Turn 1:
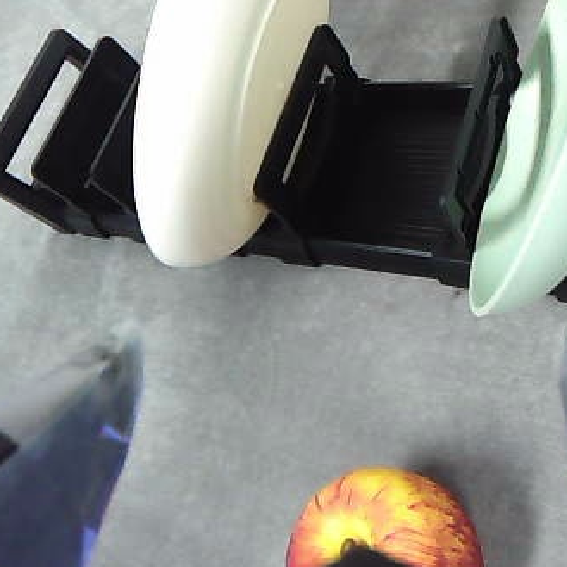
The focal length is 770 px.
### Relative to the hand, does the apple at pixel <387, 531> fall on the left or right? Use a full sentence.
The lateral correction needed for the apple at pixel <387, 531> is to the right.

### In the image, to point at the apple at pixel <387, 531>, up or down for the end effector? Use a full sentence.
Going by the hand-eye camera, the hand must shift toward the apple at pixel <387, 531> down.

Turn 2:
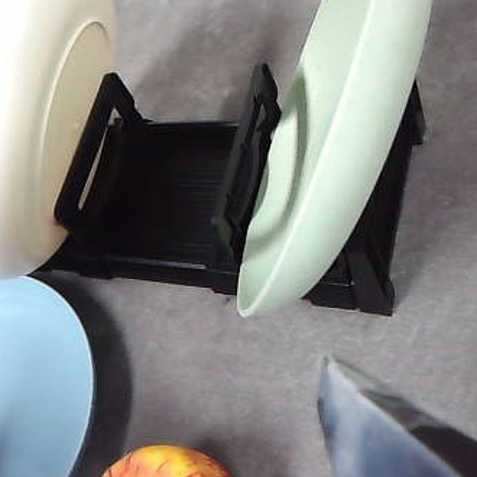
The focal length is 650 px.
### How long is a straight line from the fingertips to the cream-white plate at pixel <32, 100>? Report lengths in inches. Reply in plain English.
Straight-line range from the fingertips to the cream-white plate at pixel <32, 100>: 8.0 in.

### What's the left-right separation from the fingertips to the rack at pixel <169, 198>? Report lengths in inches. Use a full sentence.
Centering the tool tip on the rack at pixel <169, 198> calls for a sideways translation of 0.7 in to the right.

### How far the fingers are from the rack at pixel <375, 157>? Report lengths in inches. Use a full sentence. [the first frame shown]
The rack at pixel <375, 157> sits 12.5 in from the gripper's fingertips.

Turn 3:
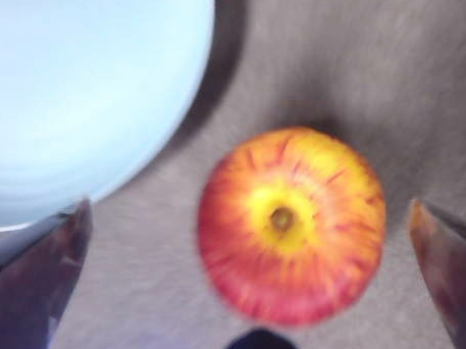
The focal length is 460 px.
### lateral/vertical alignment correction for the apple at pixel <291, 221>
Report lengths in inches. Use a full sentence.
Centering the claw on the apple at pixel <291, 221> means moving it 0.5 in to the right and 0.5 in down.

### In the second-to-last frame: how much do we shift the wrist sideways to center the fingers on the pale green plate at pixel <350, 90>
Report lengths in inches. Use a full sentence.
The lateral offset of the pale green plate at pixel <350, 90> from the gripper fingertips is 2.6 in to the right.

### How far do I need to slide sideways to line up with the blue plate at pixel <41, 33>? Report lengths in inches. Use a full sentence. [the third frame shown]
With respect to the gripper tips, the lateral displacement of the blue plate at pixel <41, 33> is 4.1 in to the left.

